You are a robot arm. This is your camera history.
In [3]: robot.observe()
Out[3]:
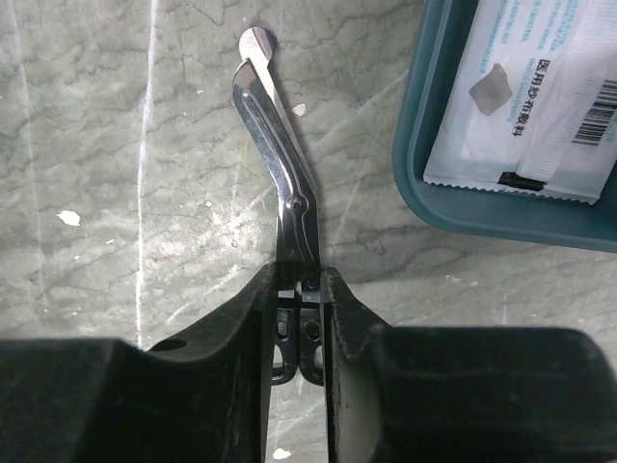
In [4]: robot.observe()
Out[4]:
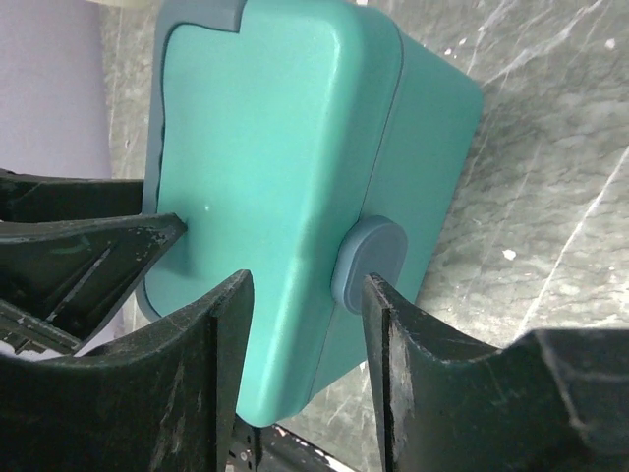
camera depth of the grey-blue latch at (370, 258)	17.6 cm
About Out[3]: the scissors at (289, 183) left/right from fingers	0.6 cm to the left
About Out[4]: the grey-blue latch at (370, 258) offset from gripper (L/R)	2.5 cm to the right
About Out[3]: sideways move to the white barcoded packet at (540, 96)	7.0 cm to the right
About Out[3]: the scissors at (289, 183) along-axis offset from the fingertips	1.4 cm
